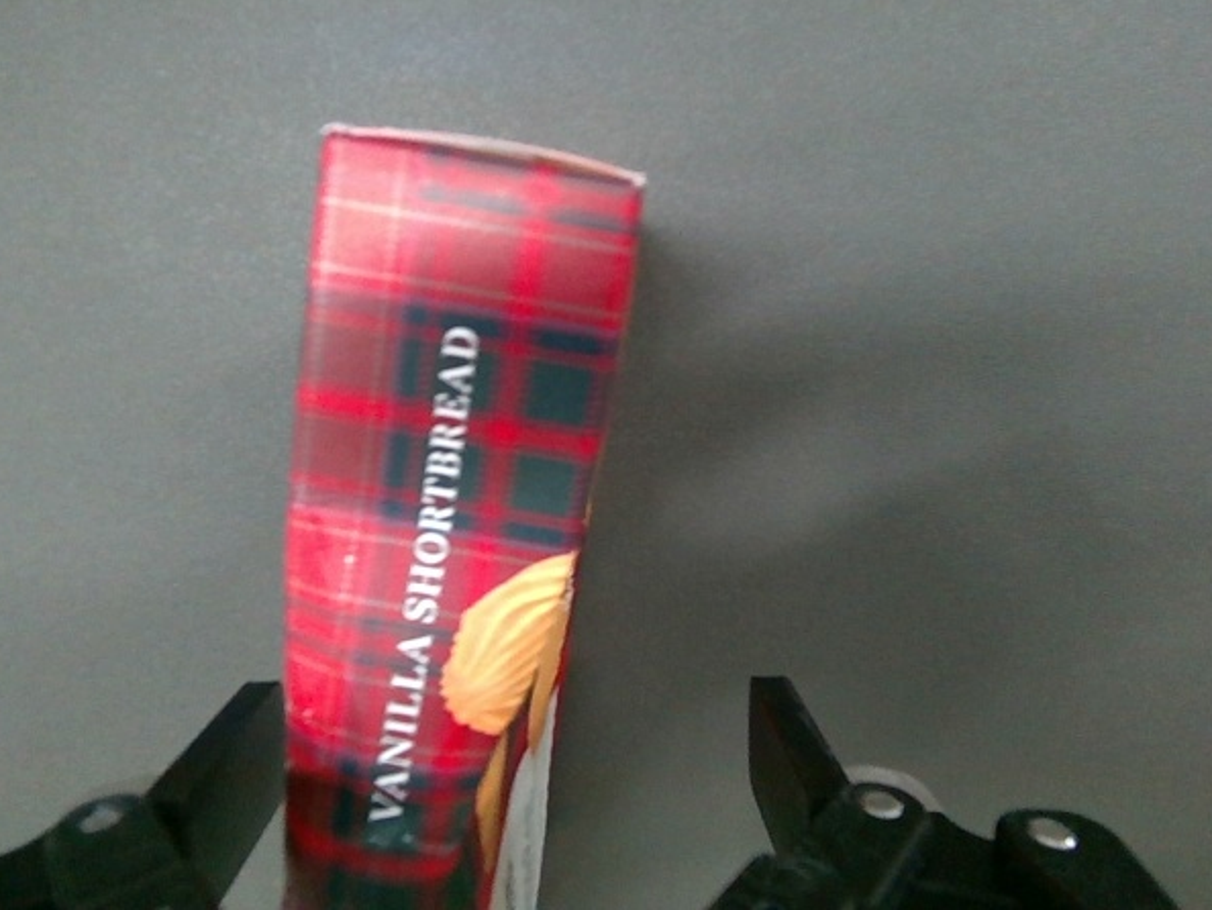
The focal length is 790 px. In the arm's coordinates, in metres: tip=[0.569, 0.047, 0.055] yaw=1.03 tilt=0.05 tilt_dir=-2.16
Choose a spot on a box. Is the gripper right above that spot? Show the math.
Box: at (517, 749)
Where the gripper would land: (512, 684)
Offset right in the image ≈ 0.007 m
Offset up in the image ≈ 0.016 m (measured in the arm's xy plane; from this camera angle, the point appears below the landing spot)
Image right, in the arm's axes = (cos(yaw), sin(yaw)) = (cos(1.03), sin(1.03)) = (0.515, 0.857)
Image up, in the arm's axes = (-sin(yaw), cos(yaw)) = (-0.857, 0.515)
Move = offset right × image right + offset up × image up = 0.007 × (0.515, 0.857) + 0.016 × (-0.857, 0.515) = (-0.010, 0.014) m
New position = tip + move = (0.569, 0.047) + (-0.010, 0.014) = (0.559, 0.061) m
Length of the move = √((-0.010)² + 0.014²) = 0.017 m
Lined up (within 0.02 m)? 0.017 < 0.02, so yes
